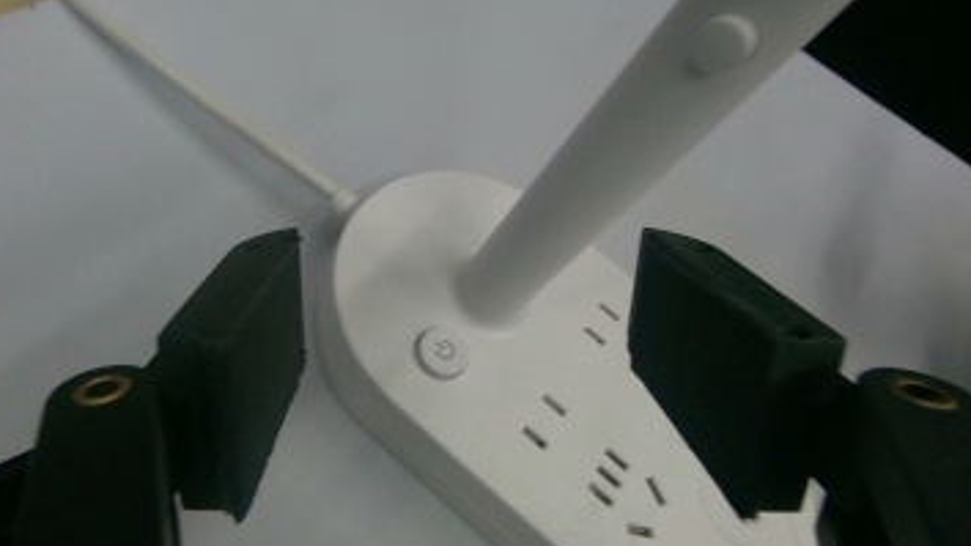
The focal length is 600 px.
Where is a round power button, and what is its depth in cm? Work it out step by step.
Position in the image: (442, 352)
Endpoints: (441, 327), (441, 380)
Span in the image = 380 - 327 = 53 px
Actual span ≈ 1.5 cm
Distance from the camera = focal length × actual span / span in the image = 600 × 1.5 / 53 = 17.0 cm
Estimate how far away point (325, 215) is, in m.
0.225
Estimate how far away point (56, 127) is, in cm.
20.8
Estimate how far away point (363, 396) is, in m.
0.174
